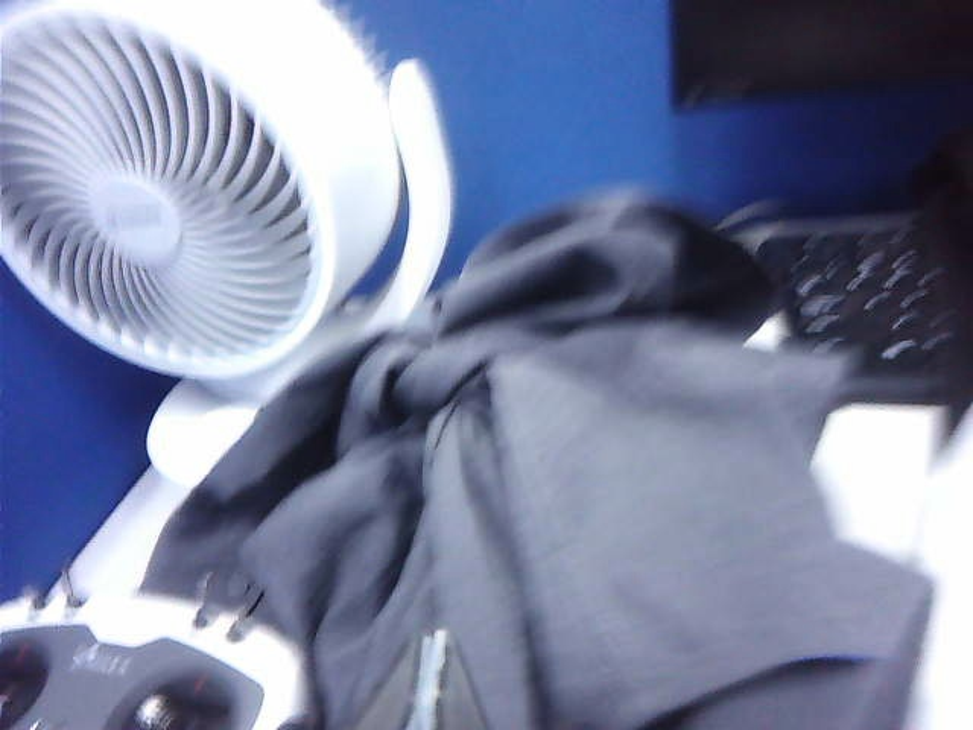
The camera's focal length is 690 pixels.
Operator: Give the lateral move that would center the gripper on the clothes at (608, 502).
Robot: right 41 mm
Operator: The distance from the gripper fingertips to the fan at (167, 183) is what?
Robot: approximately 328 mm
Operator: Is the gripper going to be short of the clothes at (608, 502) even after moving 220 mm in the direction it points?
Robot: no
